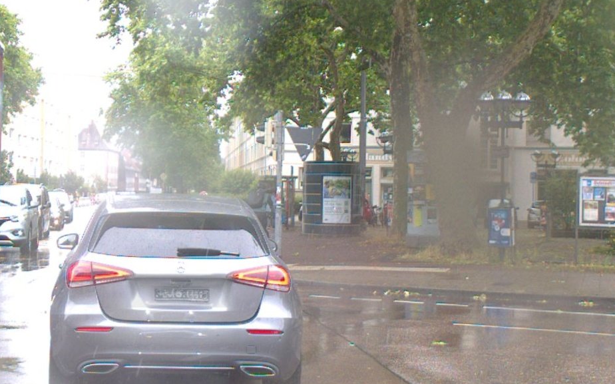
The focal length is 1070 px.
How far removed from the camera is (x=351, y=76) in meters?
49.5

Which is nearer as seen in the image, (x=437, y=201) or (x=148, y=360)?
(x=148, y=360)

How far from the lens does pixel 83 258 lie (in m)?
6.86

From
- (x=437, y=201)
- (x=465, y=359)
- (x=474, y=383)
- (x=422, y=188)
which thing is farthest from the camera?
(x=422, y=188)

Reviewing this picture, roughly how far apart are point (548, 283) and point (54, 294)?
49.2 ft

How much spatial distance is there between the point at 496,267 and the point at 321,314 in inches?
673

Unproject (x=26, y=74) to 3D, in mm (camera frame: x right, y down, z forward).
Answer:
(-16865, -6732, 63274)

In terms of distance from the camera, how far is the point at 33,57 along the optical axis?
69270 mm

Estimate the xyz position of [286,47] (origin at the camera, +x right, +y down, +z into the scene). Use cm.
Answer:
(-86, -560, 4378)

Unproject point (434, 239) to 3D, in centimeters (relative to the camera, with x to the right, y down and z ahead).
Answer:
(366, 130, 3209)

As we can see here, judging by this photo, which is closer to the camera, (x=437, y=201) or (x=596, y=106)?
(x=437, y=201)

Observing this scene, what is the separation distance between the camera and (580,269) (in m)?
23.1

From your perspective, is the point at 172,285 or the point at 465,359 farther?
the point at 465,359

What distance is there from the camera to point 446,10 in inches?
1337

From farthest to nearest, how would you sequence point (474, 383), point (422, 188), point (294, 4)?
point (294, 4) → point (422, 188) → point (474, 383)

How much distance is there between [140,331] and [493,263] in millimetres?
19090

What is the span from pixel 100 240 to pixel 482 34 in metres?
29.1

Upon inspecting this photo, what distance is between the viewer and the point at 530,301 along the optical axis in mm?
18853

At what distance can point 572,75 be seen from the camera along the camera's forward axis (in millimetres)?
33493

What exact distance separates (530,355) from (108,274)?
5626 mm

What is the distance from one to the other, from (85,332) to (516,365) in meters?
4.72

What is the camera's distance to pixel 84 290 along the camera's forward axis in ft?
22.4

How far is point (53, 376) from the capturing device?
6.74 metres
